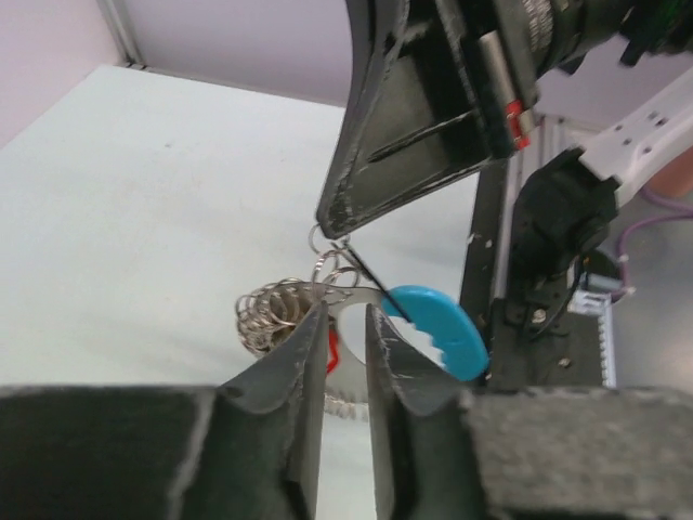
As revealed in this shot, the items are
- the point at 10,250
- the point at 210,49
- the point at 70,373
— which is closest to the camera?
the point at 70,373

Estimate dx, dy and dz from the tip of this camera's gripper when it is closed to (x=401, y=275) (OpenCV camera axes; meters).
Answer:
(0.064, -0.003, 0.366)

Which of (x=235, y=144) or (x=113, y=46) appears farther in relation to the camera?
(x=113, y=46)

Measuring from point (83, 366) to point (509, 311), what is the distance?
18.13 inches

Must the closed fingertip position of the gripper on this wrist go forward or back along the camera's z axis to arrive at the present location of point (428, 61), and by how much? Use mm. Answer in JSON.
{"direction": "forward", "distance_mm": 32}

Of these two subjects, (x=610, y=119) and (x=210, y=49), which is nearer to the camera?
(x=610, y=119)

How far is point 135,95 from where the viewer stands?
0.720 meters

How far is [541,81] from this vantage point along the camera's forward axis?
673 millimetres

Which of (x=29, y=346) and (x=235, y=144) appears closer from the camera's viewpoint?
(x=29, y=346)

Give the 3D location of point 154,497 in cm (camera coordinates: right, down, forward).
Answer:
(-1.4, 1.7, 3.0)

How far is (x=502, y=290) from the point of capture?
1.632ft

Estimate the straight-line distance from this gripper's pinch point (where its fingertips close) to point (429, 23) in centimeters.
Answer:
12.3

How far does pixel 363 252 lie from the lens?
533 mm

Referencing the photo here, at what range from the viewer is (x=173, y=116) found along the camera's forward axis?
0.691m

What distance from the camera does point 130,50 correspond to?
2.688 feet

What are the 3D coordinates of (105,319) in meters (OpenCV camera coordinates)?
(-0.274, 0.062, 0.471)

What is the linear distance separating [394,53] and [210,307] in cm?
38.5

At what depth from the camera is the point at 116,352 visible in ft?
1.467

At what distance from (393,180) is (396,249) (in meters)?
0.356

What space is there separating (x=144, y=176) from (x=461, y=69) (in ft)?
1.815

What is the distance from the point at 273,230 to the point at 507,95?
1.356 feet

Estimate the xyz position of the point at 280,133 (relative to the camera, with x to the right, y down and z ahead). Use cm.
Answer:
(-11.0, -20.5, 66.8)

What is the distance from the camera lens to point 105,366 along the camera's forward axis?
1.436 feet

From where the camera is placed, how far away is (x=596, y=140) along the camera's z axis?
16.00 inches

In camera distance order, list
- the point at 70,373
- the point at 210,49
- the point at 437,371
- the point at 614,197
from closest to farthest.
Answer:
the point at 437,371
the point at 614,197
the point at 70,373
the point at 210,49

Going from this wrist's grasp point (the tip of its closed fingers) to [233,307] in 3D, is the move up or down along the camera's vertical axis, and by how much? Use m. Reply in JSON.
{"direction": "down", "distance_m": 0.032}

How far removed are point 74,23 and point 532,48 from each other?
2.663ft
